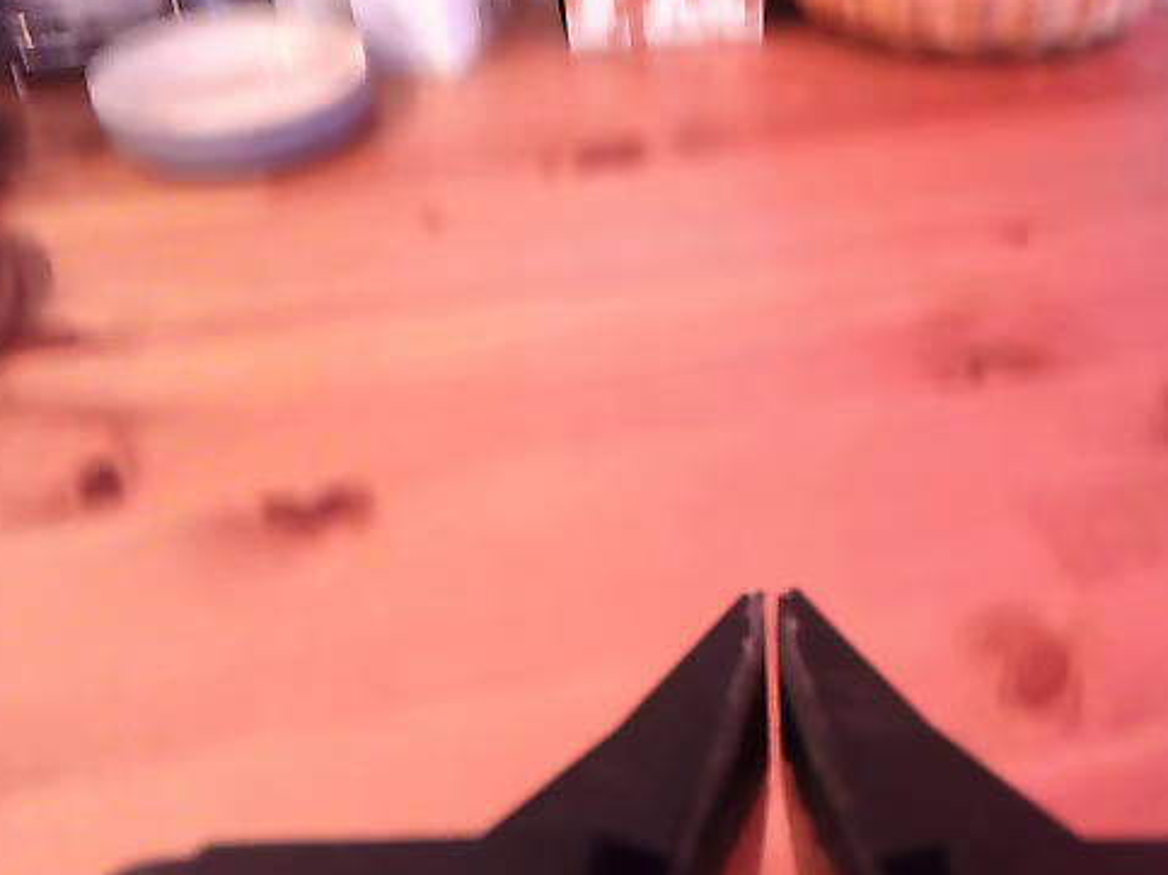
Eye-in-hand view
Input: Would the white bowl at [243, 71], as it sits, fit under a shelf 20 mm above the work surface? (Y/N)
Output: N
